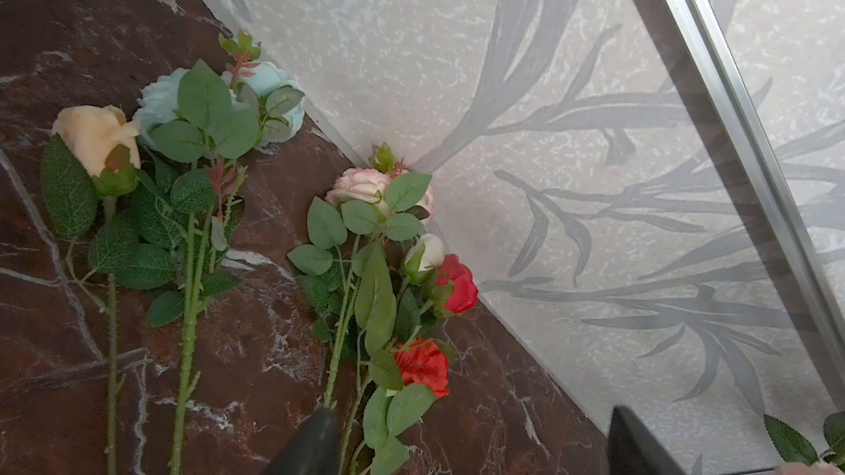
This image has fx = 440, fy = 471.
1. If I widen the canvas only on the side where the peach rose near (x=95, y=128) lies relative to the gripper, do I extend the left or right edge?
left
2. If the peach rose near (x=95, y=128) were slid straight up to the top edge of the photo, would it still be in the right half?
no
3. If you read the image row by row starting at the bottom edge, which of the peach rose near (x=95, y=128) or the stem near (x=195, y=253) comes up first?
the stem
